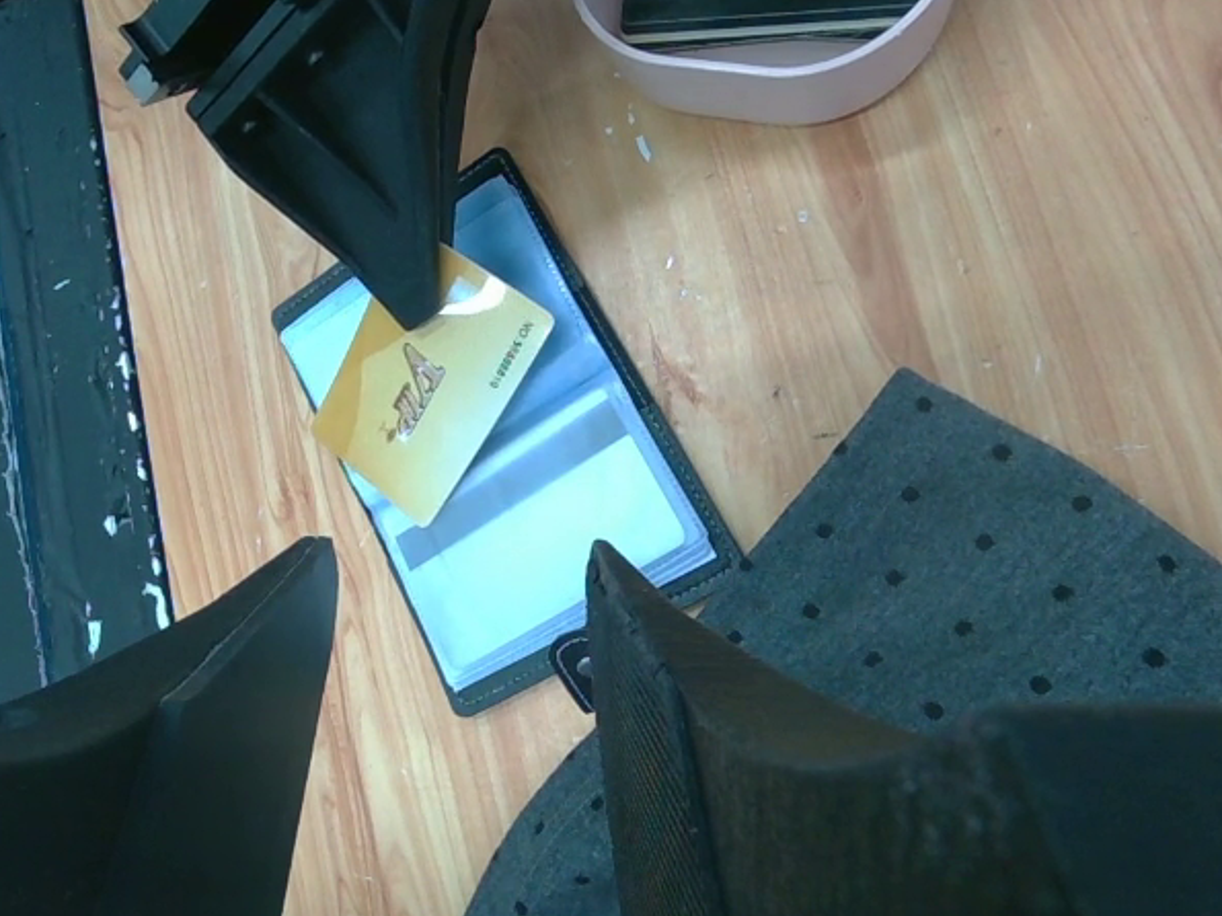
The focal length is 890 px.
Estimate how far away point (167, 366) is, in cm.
34.4
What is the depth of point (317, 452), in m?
0.316
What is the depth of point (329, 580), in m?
0.143
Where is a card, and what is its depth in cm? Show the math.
Pixel: (426, 387)
Edges: (356, 337), (493, 423)
Span in the image = √((493 − 356)² + (423 − 337)²) = 162 px
Real span ≈ 5.3 cm
Depth = focal length × real span ÷ span in the image = 890 × 5.3 ÷ 162 = 29.1 cm
